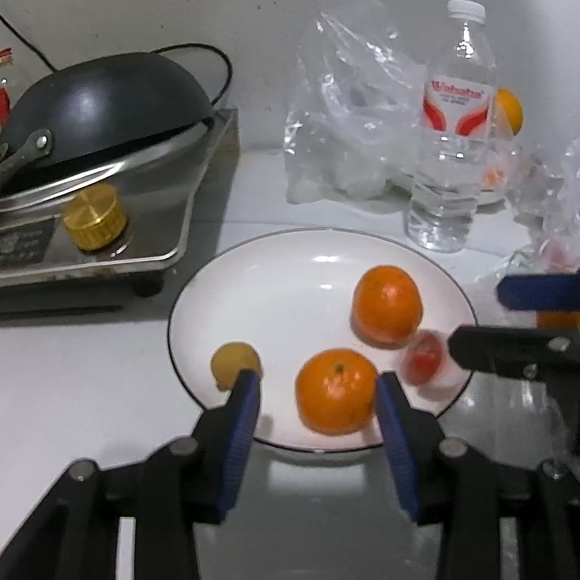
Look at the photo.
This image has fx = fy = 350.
versus the red tomato at pixel (426, 354), the white plate at pixel (280, 292) in camera depth: farther
To place the red tomato at pixel (426, 354) at the white plate at pixel (280, 292), the robot would have to move it horizontally to the left in the image.
